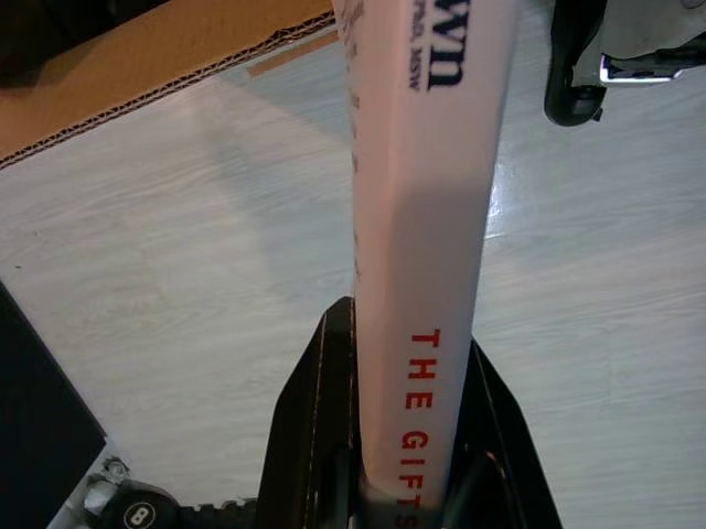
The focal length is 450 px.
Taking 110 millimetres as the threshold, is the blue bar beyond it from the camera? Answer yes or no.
I can't find the blue bar in this picture.
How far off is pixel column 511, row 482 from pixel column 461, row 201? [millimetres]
Best guess: 40 millimetres.
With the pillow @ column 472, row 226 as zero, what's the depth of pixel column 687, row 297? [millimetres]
There isn't a pillow in this view.
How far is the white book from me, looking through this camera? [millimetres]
About 54 millimetres.
